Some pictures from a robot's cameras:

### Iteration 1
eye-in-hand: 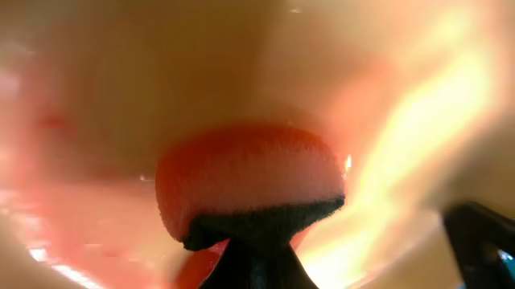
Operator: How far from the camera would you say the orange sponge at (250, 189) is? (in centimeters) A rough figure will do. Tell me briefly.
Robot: Around 8 cm.
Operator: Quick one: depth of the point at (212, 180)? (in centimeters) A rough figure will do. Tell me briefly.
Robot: I'd say 8 cm.
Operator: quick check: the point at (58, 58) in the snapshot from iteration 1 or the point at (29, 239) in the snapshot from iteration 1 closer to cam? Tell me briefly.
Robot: The point at (58, 58) in the snapshot from iteration 1 is closer to the camera.

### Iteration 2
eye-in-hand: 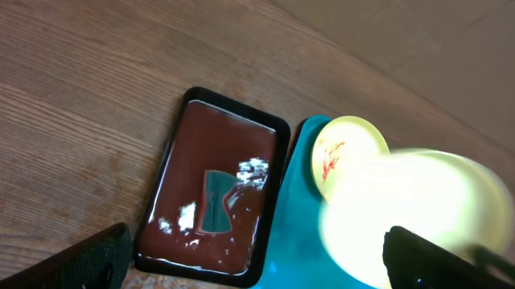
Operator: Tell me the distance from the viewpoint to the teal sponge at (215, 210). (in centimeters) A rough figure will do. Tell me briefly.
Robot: Depth: 41 cm.
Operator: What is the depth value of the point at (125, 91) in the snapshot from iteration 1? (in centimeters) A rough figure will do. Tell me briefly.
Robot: 7 cm or so.
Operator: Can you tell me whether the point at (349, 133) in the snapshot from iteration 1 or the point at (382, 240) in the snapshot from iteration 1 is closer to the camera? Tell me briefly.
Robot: the point at (349, 133) in the snapshot from iteration 1

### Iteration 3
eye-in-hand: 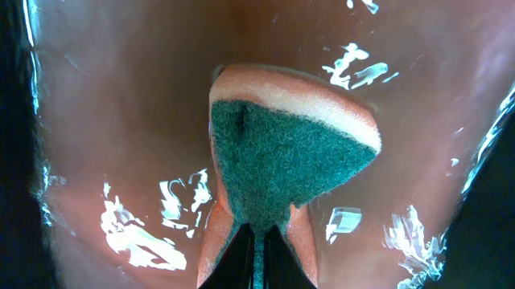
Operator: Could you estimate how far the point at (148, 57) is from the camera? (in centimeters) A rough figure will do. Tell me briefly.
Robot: I'd say 9 cm.
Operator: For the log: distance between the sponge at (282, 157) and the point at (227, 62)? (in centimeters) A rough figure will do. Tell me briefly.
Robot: ~4 cm
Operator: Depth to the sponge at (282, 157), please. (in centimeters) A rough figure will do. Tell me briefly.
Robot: 9 cm, roughly.

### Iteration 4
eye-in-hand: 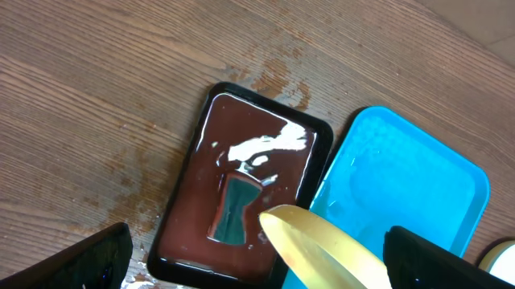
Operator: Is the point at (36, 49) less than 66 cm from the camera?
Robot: Yes.
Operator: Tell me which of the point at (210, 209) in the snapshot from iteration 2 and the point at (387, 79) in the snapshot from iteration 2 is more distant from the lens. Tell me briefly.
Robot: It would be the point at (387, 79) in the snapshot from iteration 2.
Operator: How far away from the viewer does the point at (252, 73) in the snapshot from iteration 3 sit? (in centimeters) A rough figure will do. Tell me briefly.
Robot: 9 cm, roughly.
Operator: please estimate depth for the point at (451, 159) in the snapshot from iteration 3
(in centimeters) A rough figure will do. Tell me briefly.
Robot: 10 cm or so.
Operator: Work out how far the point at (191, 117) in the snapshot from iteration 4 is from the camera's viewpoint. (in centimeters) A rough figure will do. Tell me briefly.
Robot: 37 cm.
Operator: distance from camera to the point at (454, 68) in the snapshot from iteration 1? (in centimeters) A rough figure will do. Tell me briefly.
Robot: Somewhere near 8 cm.
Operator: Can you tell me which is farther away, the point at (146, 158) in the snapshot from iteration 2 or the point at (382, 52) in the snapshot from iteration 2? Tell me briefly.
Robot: The point at (382, 52) in the snapshot from iteration 2.
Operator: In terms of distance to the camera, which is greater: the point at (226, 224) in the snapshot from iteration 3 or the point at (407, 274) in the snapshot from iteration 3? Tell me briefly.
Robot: It would be the point at (407, 274) in the snapshot from iteration 3.
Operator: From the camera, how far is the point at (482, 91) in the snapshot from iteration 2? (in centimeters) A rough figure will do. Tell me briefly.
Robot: About 60 cm.
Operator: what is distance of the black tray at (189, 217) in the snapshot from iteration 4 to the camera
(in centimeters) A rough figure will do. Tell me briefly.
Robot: Maybe 37 cm.
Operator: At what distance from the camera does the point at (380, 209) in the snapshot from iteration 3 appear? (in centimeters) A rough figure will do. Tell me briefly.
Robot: 11 cm, roughly.
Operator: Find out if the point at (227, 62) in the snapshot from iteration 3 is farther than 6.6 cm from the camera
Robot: Yes.
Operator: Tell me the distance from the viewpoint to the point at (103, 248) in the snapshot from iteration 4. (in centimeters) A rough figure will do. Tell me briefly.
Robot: Approximately 8 cm.
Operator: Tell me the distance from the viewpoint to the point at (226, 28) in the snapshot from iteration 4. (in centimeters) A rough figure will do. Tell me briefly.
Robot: Close to 38 cm.
